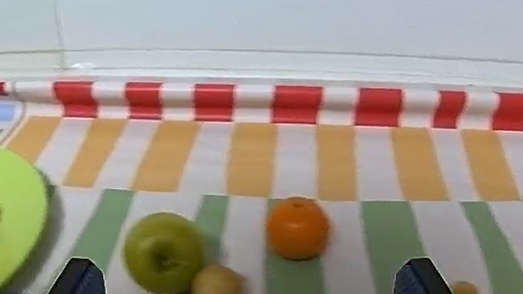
Input: Is the green apple-like fruit at pixel (164, 250) narrow enough for the jaws at an opening of 5.8 centimetres? (yes/no)
Output: Yes
Input: Must the green apple-like fruit at pixel (164, 250) go left or right to be in the horizontal centre of the picture?
Output: right
